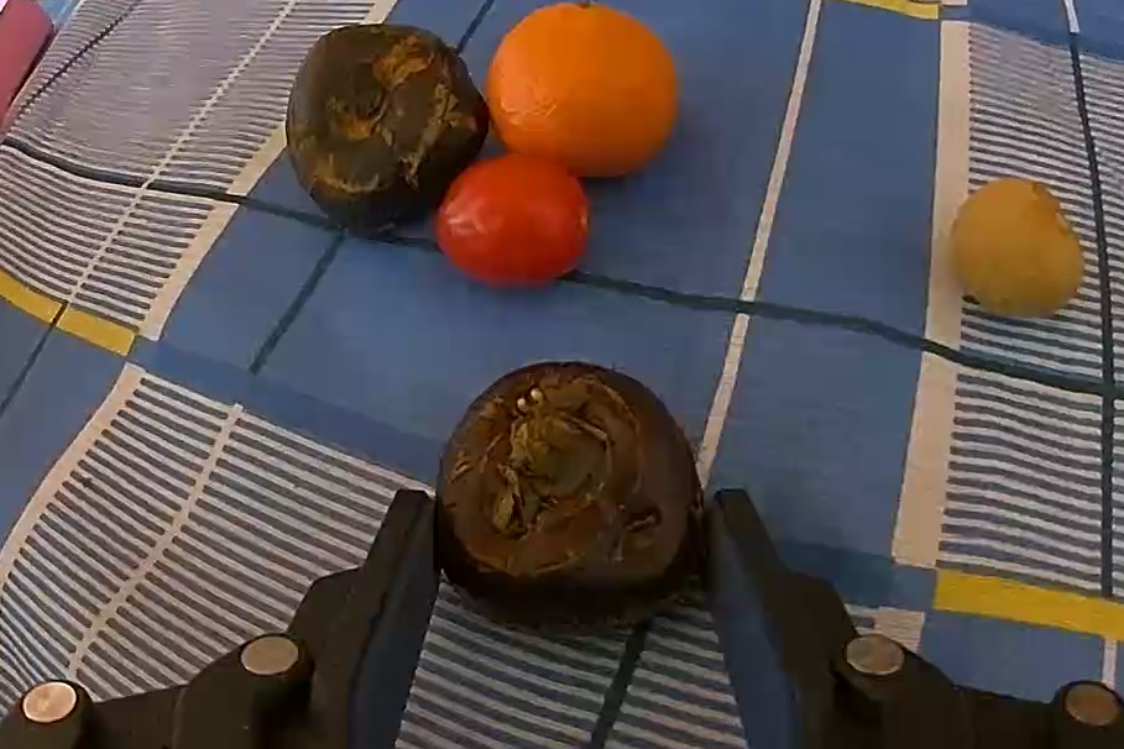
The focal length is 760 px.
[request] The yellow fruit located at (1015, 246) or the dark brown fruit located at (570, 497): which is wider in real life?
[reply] The dark brown fruit.
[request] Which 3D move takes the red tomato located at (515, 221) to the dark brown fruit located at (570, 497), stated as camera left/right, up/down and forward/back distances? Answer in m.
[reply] Right 0.011 m; down 0.044 m; back 0.037 m.
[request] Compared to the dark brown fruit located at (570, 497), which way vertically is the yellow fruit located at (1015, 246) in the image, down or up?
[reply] Up.
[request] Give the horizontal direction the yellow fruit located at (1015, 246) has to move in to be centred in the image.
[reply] Left.
